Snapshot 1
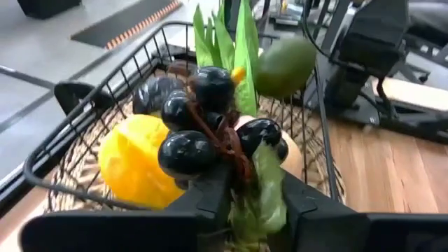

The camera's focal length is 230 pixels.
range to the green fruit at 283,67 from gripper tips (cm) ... 17.9
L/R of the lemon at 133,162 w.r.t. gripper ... left
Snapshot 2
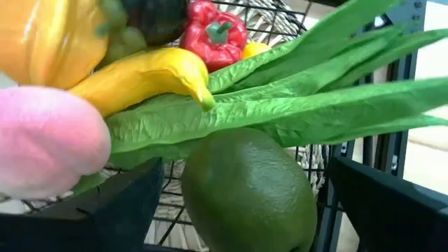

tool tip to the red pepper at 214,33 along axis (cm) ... 12.3
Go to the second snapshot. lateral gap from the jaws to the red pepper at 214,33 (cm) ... 2.3 to the left
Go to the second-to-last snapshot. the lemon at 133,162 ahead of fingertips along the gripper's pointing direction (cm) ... 5.3
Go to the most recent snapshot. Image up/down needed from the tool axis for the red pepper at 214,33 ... up
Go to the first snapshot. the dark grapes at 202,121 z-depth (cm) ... 11.3
